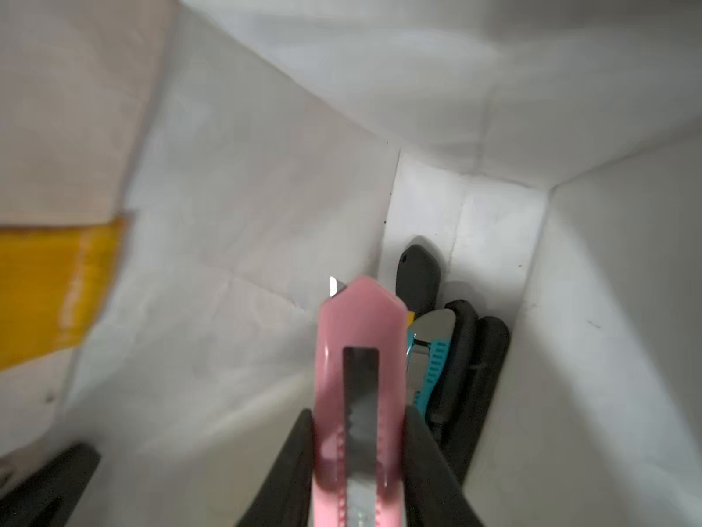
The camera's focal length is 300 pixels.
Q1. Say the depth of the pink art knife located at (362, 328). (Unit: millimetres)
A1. The depth of the pink art knife located at (362, 328) is 77 mm.

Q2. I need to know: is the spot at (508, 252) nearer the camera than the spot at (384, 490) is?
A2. no

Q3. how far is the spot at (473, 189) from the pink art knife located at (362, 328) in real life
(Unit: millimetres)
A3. As the crow flies, the pink art knife located at (362, 328) to the spot at (473, 189) is 206 mm.

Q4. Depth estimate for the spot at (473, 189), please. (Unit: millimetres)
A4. The spot at (473, 189) is at a depth of 242 mm.

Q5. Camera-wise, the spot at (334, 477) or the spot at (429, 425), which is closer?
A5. Of the spot at (334, 477) and the spot at (429, 425), the camera is closer to the spot at (334, 477).

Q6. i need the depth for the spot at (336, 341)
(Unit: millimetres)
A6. Relative to the camera, the spot at (336, 341) sits at a depth of 77 mm.

